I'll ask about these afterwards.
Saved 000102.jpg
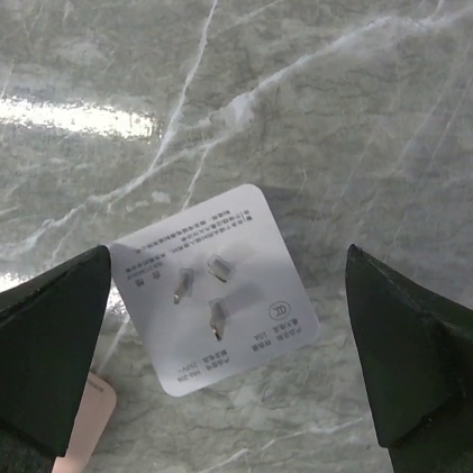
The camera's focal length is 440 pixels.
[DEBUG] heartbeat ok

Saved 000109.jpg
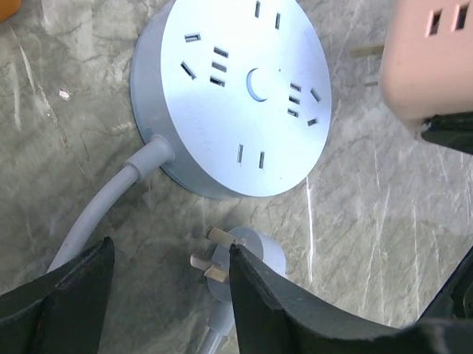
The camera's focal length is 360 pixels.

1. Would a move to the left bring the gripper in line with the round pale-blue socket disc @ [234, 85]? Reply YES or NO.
NO
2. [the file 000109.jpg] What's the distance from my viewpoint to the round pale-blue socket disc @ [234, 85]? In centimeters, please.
15.2 cm
